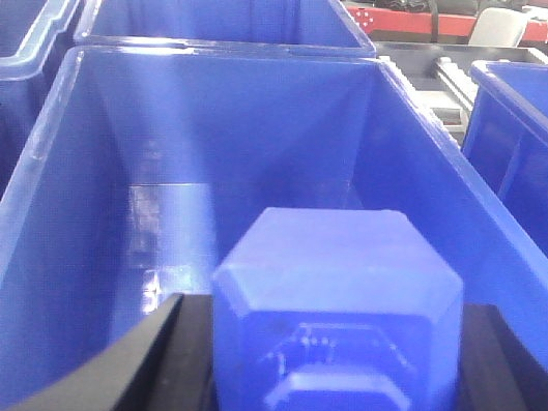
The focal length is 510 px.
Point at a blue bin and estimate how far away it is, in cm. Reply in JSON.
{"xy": [295, 26], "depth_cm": 99.3}
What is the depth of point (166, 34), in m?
0.98
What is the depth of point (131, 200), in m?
0.60
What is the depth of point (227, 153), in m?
0.63
